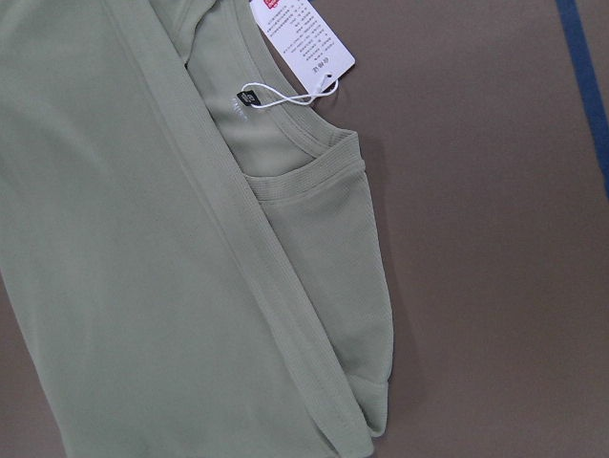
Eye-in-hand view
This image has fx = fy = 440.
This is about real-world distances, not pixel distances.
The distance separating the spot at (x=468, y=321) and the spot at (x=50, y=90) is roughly 42 cm.
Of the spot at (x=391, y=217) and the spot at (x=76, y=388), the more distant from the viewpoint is the spot at (x=76, y=388).
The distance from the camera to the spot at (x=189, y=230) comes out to 36 cm.
